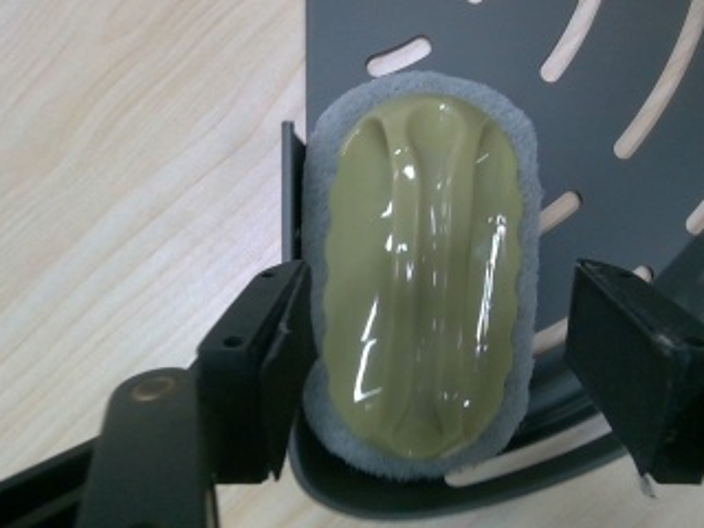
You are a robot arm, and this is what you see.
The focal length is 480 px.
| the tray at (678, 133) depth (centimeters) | 17.1 |
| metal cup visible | no |
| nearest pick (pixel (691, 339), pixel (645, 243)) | pixel (691, 339) |
